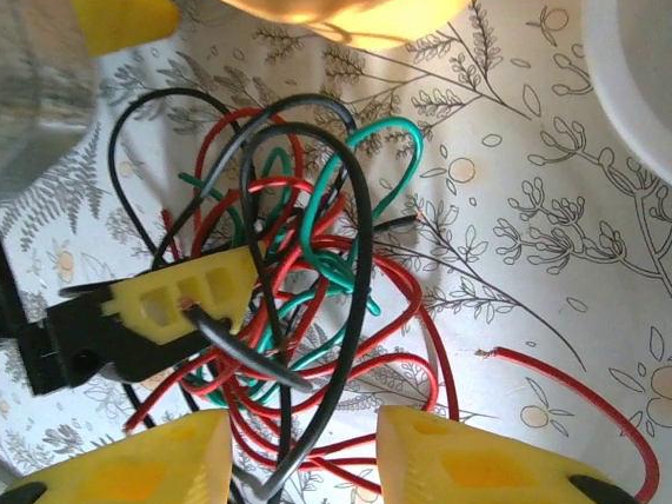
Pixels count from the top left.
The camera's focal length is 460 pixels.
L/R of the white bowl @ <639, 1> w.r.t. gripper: Right
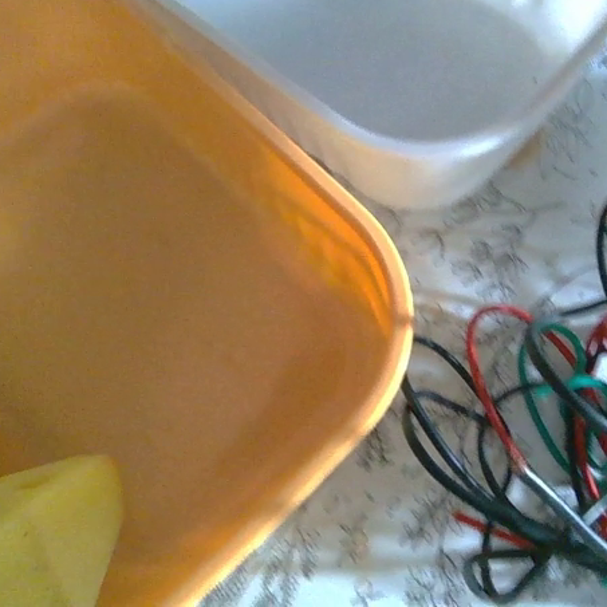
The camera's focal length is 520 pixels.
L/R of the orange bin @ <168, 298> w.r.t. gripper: Left
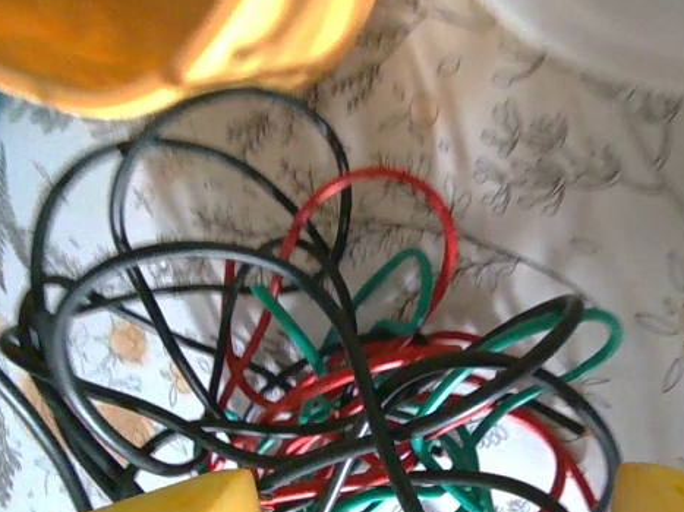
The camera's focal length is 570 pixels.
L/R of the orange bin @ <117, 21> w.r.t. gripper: Left
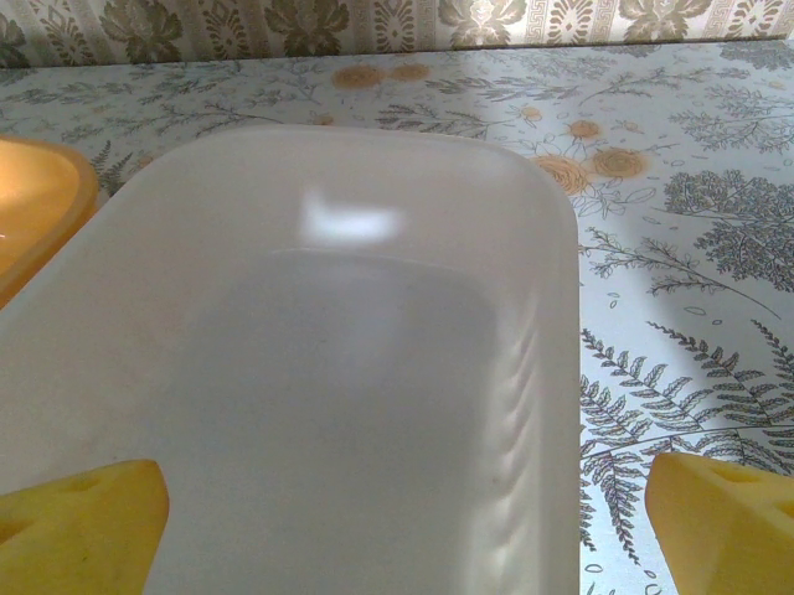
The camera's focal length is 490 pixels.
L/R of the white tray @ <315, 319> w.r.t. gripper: Left
